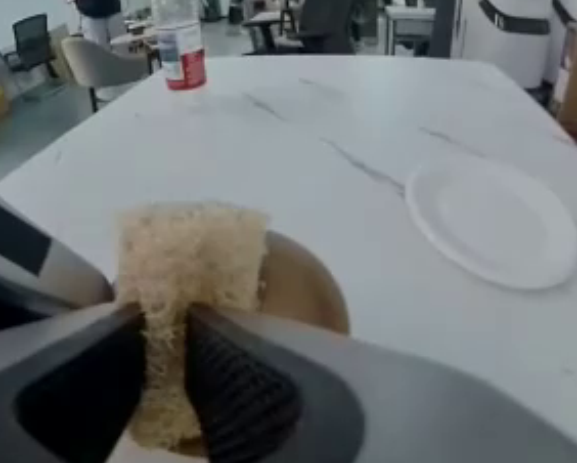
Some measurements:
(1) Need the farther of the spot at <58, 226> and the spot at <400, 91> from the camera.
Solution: spot at <400, 91>
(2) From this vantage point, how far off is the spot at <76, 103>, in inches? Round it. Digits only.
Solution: 98
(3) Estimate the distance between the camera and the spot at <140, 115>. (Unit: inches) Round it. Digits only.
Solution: 16
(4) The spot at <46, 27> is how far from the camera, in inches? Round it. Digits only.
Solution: 85
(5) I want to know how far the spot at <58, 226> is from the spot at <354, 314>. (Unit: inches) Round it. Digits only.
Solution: 10
